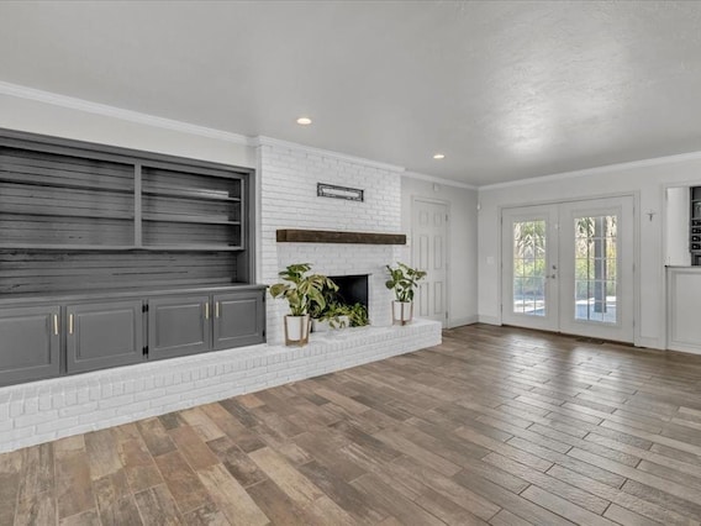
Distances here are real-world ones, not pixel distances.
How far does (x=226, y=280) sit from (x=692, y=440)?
14.0 ft

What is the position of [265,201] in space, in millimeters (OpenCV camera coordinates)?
(-944, -678, 4326)

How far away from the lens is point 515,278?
6.94 m

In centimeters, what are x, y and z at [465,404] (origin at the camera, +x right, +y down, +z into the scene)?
(99, 122, 343)

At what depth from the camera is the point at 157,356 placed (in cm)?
347

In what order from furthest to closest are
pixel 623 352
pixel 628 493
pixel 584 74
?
1. pixel 623 352
2. pixel 584 74
3. pixel 628 493

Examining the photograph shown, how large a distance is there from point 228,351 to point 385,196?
3.02 metres

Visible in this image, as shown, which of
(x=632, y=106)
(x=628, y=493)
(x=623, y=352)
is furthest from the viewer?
(x=623, y=352)

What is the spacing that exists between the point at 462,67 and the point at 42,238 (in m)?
3.62

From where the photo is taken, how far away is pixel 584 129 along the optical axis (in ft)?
13.2

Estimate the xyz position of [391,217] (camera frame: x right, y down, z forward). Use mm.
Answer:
(587, -647, 5672)

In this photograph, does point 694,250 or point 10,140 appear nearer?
point 10,140

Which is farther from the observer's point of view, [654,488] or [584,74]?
[584,74]

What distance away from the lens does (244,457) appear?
98.4 inches

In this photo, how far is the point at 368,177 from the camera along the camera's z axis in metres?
5.37

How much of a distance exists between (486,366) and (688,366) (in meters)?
2.29

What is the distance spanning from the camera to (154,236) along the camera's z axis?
3.90 meters

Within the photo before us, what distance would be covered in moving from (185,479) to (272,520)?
2.16 feet

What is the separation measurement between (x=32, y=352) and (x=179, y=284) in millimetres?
1351

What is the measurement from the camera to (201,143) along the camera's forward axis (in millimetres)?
3959

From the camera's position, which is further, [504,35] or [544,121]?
[544,121]

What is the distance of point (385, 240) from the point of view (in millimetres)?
5358

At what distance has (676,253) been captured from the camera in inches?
220
